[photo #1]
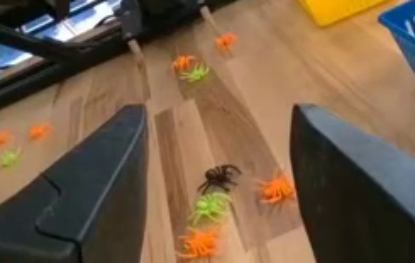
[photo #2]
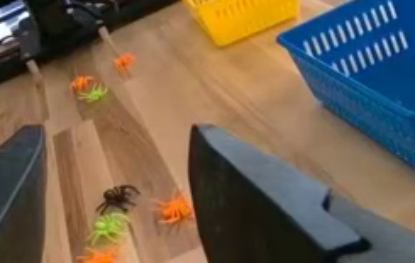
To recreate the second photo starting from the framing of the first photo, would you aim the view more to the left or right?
right
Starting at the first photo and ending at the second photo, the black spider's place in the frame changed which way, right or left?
left
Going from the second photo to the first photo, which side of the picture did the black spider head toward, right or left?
right
